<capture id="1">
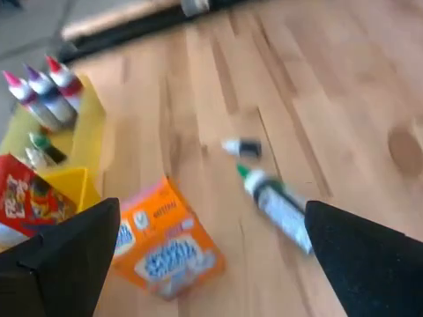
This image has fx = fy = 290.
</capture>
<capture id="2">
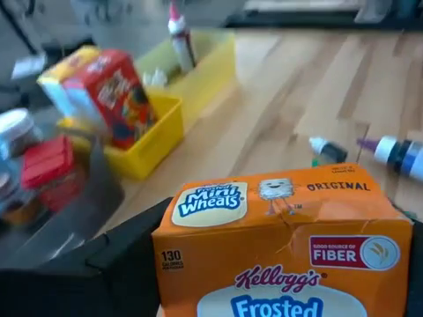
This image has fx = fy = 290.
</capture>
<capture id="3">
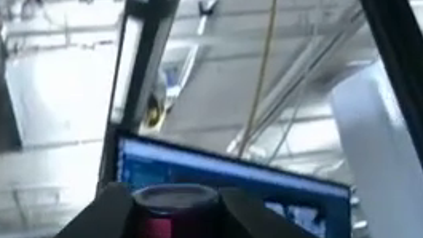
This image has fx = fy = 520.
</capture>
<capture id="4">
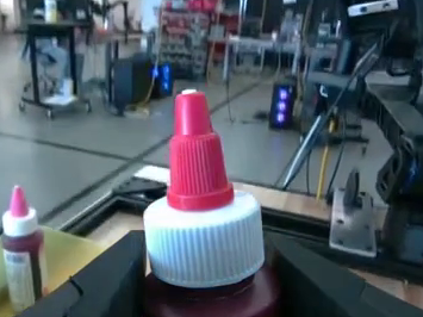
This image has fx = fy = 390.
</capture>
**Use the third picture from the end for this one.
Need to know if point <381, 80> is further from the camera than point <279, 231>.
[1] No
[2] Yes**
2

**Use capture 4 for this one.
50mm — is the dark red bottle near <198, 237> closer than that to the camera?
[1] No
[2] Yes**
1

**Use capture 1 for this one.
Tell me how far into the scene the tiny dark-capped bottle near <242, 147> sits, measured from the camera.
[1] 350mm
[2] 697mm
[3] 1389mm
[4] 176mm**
1

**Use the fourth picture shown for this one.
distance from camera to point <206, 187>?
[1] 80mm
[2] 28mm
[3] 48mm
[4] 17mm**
1

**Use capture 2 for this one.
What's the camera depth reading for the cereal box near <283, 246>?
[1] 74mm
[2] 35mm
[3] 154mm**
1

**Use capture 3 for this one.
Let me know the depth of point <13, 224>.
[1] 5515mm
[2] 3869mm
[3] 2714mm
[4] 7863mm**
1

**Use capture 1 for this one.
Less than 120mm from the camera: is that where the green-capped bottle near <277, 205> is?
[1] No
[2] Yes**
1

